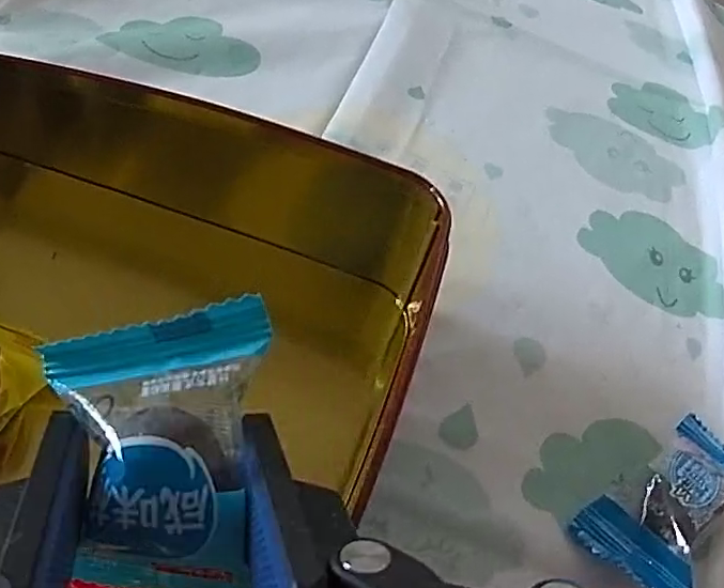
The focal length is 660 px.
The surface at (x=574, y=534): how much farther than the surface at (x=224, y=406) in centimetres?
Roughly 6.4 cm

